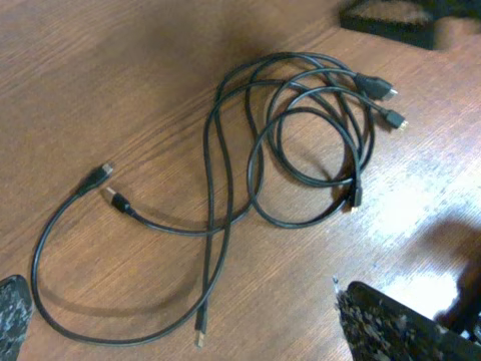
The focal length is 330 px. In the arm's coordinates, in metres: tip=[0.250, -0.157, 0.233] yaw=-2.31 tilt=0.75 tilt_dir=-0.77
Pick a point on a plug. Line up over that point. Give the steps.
Plug: at (380, 90)
Spot straight below the gripper: (183, 283)
Gap right in the image ≈ 0.229 m
Gap up in the image ≈ 0.221 m
Image right, in the arm's axes = (cos(yaw), sin(yaw)) = (cos(-2.31), sin(-2.31)) = (-0.674, -0.739)
Image up, in the arm's axes = (-sin(yaw), cos(yaw)) = (0.739, -0.674)
Move = gap right × image right + gap up × image up = 0.229 × (-0.674, -0.739) + 0.221 × (0.739, -0.674) = (0.009, -0.318) m
Goal = tip + move = (0.250, -0.157) + (0.009, -0.318) = (0.259, -0.475) m
Length of the move = √(0.009² + (-0.318)²) = 0.318 m
Lined up before moving (within 0.02 m)? 0.318 ≥ 0.02, so no
